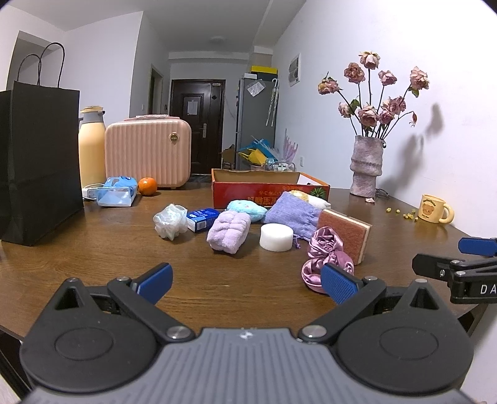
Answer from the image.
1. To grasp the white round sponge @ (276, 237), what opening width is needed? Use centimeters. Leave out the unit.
5.8
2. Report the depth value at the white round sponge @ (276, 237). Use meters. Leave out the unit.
0.401
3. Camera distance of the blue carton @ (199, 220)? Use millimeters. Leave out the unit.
455
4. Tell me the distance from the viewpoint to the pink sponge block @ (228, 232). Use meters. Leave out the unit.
0.382
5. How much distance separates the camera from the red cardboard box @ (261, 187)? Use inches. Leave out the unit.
23.9
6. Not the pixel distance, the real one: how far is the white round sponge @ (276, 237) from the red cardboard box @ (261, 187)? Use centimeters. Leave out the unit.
23.2
